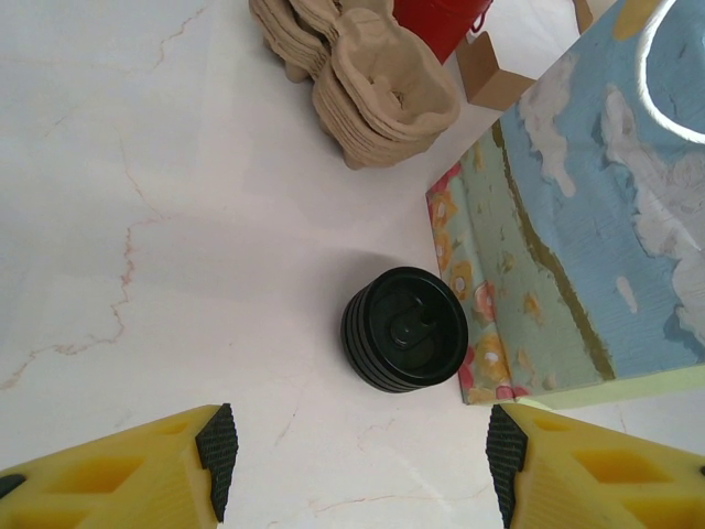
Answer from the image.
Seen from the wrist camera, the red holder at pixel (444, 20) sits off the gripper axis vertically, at 105 mm up.
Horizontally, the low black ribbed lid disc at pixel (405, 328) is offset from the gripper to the right.
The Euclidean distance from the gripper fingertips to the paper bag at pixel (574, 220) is 220 mm.
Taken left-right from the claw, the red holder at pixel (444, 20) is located 85 mm right.
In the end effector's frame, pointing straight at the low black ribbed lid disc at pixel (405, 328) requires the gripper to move down.
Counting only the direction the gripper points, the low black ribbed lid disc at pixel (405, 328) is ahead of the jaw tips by 206 mm.
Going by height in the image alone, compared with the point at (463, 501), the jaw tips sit higher.
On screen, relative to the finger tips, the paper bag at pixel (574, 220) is higher.
